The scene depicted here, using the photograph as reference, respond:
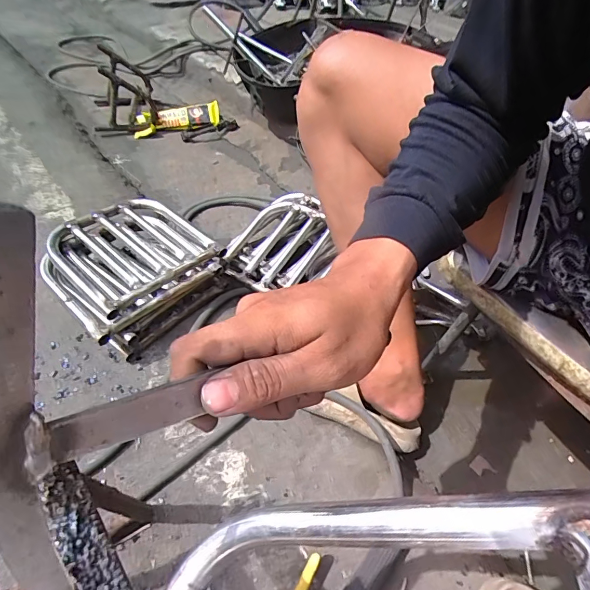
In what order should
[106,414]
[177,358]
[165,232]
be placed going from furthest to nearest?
[165,232]
[177,358]
[106,414]

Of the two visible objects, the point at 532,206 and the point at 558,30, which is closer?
the point at 558,30

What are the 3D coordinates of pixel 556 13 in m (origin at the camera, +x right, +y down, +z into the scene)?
(0.147, -0.159, 0.220)

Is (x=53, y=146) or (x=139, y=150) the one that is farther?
(x=139, y=150)

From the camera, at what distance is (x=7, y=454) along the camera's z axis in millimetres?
134

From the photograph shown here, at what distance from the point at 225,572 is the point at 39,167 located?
1.082 meters

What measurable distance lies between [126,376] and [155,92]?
1.414 m

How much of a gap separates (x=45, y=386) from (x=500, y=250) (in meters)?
0.681

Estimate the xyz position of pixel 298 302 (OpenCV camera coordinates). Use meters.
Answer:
(0.002, 0.004, 0.217)

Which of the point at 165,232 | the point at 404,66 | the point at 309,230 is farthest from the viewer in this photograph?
the point at 309,230

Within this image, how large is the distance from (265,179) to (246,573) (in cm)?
99.8

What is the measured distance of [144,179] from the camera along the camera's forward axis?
3.807 feet

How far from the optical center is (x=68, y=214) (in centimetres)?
92.0

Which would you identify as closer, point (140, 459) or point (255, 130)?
point (140, 459)

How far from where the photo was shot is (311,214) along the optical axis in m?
0.885

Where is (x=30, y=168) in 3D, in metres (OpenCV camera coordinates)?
(-0.710, -0.340, 1.051)

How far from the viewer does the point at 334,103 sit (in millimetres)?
452

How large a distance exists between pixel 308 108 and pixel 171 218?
428 millimetres

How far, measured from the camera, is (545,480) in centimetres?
64.7

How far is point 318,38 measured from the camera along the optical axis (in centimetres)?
123.9

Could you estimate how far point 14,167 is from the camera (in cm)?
104.9

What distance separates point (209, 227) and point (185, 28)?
1177 millimetres

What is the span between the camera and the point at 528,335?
0.483 metres
